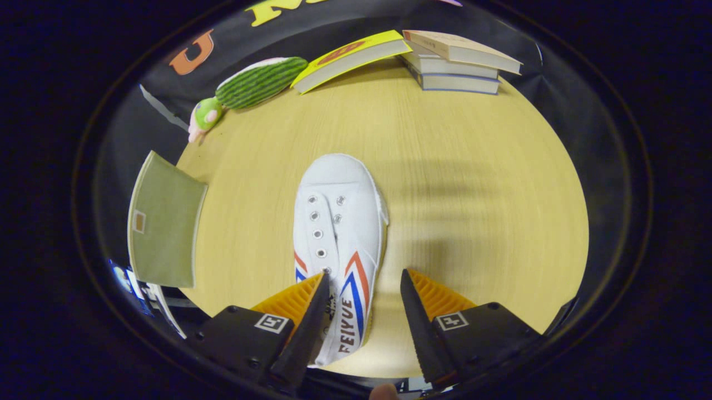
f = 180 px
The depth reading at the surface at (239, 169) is 278 millimeters.
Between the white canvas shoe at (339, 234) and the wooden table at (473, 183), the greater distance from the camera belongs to the wooden table.
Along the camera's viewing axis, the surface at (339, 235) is 155 millimeters out.
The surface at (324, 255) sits 151 millimeters from the camera.
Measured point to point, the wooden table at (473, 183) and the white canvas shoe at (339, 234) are 162 millimeters apart.
